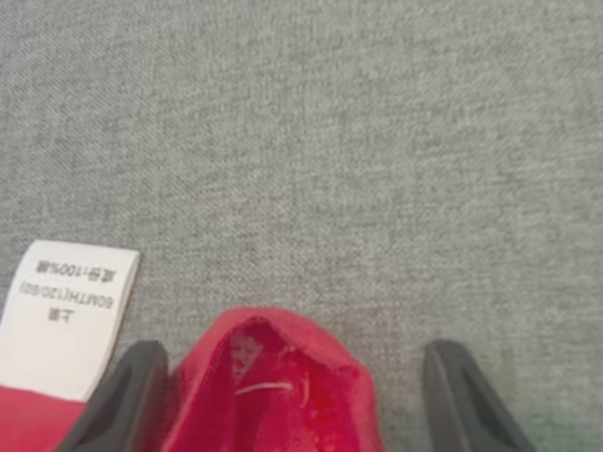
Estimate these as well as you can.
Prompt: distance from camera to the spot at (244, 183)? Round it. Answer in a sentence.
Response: The distance from the camera to the spot at (244, 183) is 12 cm.

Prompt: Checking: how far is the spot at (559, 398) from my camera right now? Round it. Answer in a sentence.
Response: The camera depth at the spot at (559, 398) is 9 cm.

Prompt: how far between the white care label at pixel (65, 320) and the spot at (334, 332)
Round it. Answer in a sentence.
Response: A string stretched from the white care label at pixel (65, 320) to the spot at (334, 332) would measure 5 cm.

